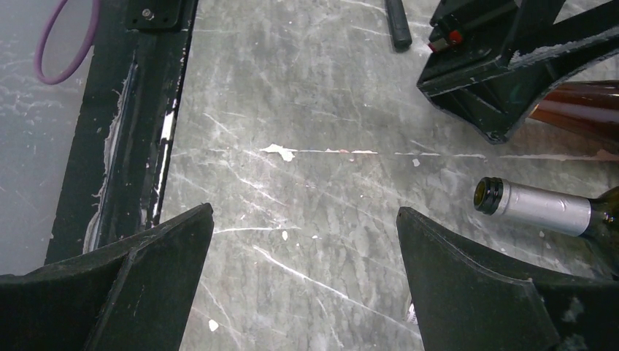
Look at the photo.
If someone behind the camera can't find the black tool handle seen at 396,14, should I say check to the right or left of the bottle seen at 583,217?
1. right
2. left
2. left
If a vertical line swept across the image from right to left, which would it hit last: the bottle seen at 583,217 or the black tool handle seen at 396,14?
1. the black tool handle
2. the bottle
1. the black tool handle
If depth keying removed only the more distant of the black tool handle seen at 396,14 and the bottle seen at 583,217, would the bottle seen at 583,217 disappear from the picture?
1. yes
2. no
2. no
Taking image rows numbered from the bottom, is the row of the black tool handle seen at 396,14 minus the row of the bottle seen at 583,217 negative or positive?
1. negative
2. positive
2. positive
